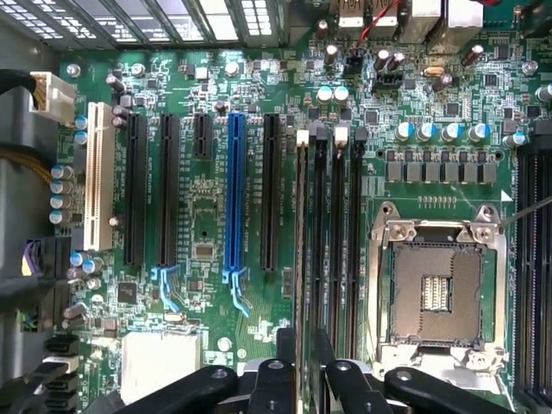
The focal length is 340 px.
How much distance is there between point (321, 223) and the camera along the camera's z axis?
196 mm

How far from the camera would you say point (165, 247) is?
198 mm

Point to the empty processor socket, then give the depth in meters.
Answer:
(434, 294), 0.194 meters

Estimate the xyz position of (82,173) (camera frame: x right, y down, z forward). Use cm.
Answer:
(-11.9, -2.3, 20.9)

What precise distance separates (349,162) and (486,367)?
13.7 cm

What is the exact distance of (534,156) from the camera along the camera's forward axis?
187 mm

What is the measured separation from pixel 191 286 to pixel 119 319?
51 mm

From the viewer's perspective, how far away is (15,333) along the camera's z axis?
196mm

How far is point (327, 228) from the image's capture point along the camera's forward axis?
0.650 feet

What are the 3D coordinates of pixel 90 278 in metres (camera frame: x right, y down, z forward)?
(-0.115, 0.042, 0.209)

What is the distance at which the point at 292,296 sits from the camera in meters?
0.200

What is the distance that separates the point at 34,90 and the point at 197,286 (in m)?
0.137

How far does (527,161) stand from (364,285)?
11.4cm

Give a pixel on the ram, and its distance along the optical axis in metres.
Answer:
(301, 259), 0.197 metres

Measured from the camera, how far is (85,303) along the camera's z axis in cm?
21.0

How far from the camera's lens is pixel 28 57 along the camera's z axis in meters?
0.199
